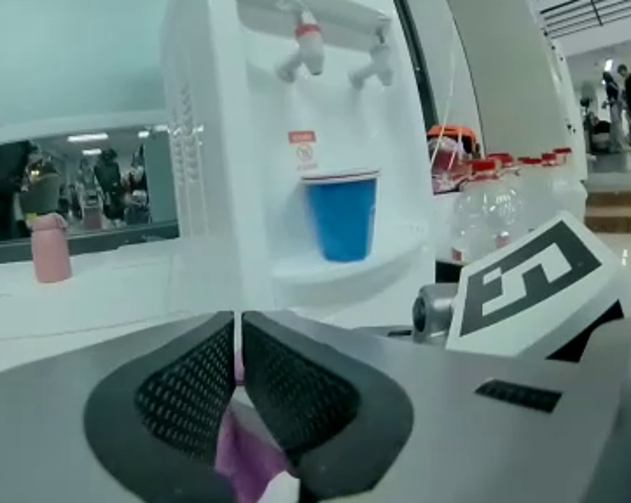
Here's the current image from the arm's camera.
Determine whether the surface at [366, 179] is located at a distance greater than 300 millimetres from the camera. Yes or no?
no
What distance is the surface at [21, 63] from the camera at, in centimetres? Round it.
33 centimetres from the camera.
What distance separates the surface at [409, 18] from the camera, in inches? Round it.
It's roughly 48 inches from the lens.
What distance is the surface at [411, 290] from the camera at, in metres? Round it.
0.36 metres, roughly.
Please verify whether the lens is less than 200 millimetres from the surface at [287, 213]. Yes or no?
no
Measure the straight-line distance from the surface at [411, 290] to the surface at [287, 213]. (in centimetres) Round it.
Somewhere around 20 centimetres.
